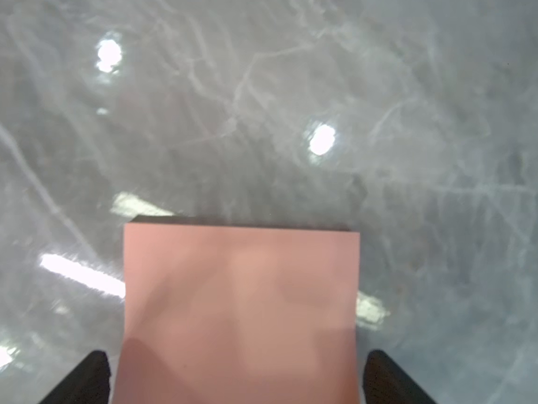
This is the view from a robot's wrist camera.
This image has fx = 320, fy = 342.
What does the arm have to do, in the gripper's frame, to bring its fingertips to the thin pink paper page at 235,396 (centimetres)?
0.1 centimeters left, 1.4 centimeters down, 0.0 centimeters forward
